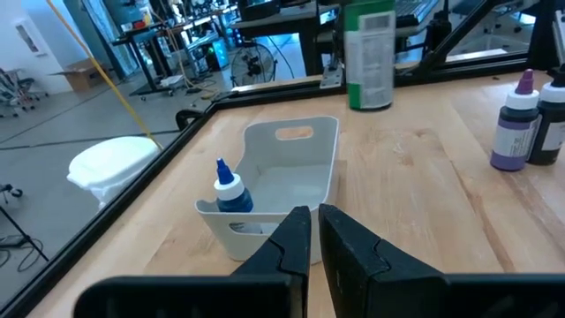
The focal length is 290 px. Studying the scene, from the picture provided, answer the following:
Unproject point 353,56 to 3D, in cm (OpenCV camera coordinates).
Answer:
(4.9, -7.6, 20.4)

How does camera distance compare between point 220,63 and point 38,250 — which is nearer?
point 38,250

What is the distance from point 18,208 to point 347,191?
9.597ft

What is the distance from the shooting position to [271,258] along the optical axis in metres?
0.065

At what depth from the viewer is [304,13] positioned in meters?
1.118

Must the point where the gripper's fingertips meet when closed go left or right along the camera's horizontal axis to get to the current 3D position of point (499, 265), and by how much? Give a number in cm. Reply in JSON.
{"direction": "right", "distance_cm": 18.8}

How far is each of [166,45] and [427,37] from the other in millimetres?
4304

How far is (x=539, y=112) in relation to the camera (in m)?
0.331

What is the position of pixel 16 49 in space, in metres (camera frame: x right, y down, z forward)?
(-4.231, -1.792, 4.474)

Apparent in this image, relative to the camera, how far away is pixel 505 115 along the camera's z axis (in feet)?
1.097

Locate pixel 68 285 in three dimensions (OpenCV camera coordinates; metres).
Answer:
(-0.273, 0.155, 0.357)

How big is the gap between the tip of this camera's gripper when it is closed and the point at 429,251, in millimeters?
238

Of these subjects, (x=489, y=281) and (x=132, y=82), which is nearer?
(x=489, y=281)

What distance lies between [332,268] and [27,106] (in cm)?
694.8

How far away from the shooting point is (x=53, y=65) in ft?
15.416

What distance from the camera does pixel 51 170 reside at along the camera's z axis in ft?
9.186

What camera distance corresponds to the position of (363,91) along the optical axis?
21.2 cm

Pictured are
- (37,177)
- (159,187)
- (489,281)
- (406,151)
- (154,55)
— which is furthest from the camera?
(154,55)

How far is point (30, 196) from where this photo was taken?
2.409 metres

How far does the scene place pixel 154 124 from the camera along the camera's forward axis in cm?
312.8

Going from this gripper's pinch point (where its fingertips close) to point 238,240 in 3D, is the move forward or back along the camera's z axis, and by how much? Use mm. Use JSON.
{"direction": "forward", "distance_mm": 190}

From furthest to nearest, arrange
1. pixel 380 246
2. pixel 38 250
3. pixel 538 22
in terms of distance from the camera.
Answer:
pixel 38 250 → pixel 538 22 → pixel 380 246

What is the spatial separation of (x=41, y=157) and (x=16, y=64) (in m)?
2.604

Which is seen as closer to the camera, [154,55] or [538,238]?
[538,238]

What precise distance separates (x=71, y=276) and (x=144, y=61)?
14.390 feet

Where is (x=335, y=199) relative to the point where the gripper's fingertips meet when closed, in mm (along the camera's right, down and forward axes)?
(58, 29, 273)

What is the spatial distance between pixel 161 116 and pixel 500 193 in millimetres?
3470
